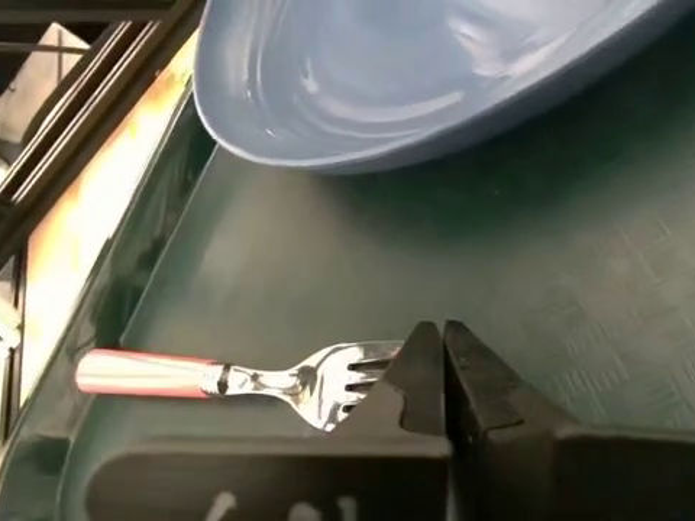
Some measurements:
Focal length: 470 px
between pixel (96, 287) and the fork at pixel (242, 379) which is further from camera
pixel (96, 287)
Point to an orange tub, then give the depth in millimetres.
I can't see the orange tub here.
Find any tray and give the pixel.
(669, 290)
